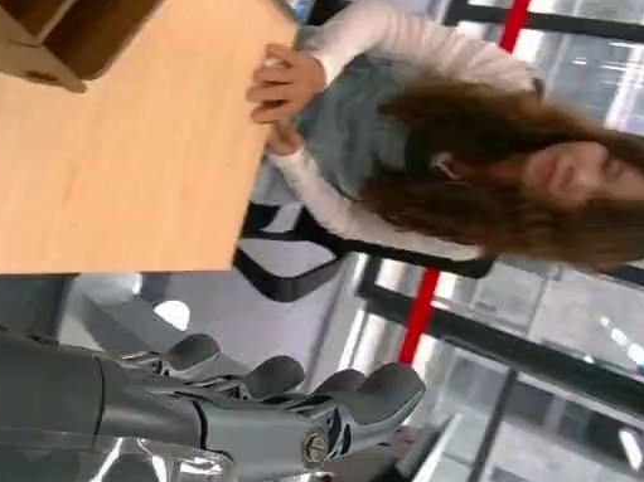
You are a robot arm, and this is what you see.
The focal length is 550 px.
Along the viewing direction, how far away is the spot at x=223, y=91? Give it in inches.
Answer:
24.1 in
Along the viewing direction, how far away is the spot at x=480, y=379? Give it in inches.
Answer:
129.5 in
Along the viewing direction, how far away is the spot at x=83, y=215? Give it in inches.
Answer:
18.7 in
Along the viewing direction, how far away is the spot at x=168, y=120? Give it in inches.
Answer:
21.4 in
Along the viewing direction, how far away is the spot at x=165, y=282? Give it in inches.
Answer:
69.8 in
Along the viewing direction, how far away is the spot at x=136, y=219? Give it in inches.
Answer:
21.4 in
